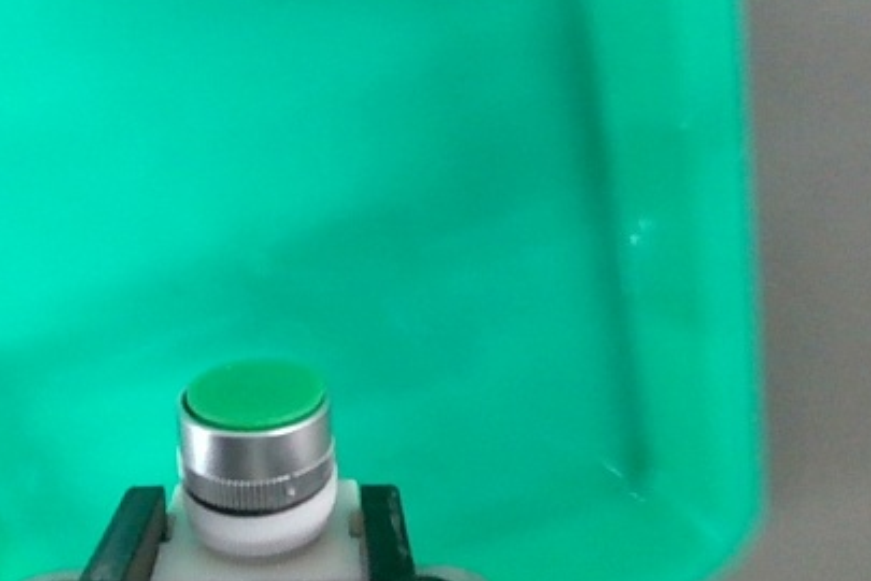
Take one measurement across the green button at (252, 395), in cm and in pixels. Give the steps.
Real size ≈ 2.5 cm
Opposite edges: (186, 395), (323, 395)
Size in the image = 323 − 186 = 137 px
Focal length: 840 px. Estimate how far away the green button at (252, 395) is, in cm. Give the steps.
Distance from the camera = focal length × real size / size in the image = 840 × 2.5 / 137 = 15.3 cm
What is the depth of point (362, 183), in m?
0.236
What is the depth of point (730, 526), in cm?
28.2
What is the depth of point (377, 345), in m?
0.261
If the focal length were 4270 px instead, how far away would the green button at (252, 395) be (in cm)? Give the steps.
Distance from the camera = focal length × real size / size in the image = 4270 × 2.5 / 137 = 77.9 cm
